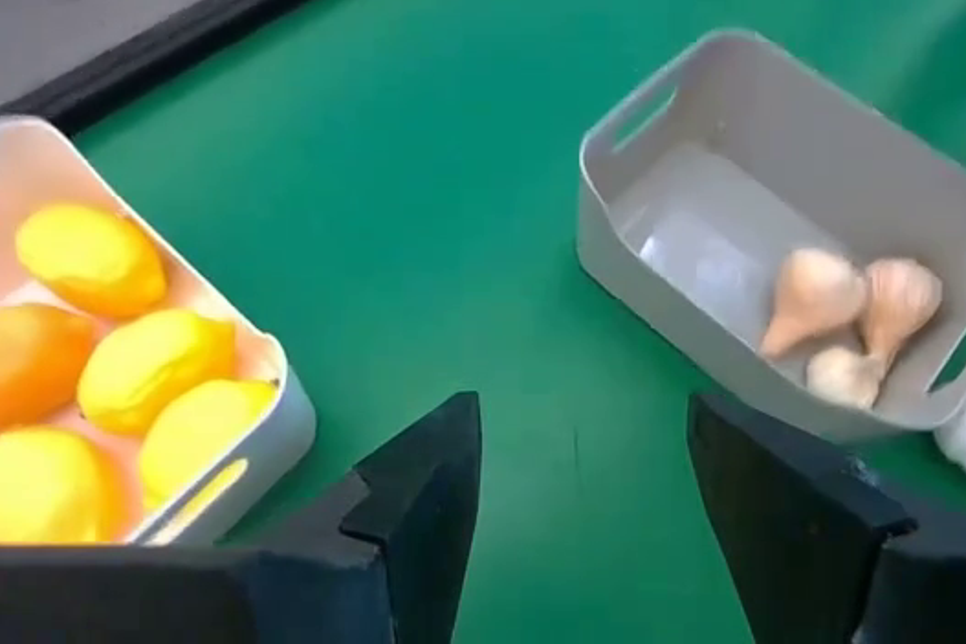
Relative to the end effector, the tray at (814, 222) falls on the right.
In this image, the depth of the tray is roughly 36.2 cm.
